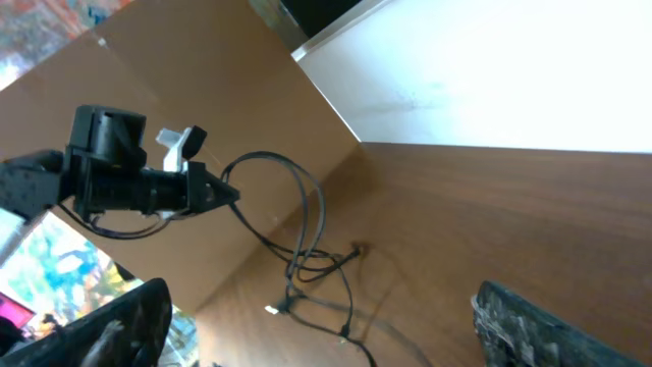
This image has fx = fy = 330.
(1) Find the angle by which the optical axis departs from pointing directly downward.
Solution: 68 deg.
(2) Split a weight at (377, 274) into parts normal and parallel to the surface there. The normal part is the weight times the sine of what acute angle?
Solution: 90 deg.
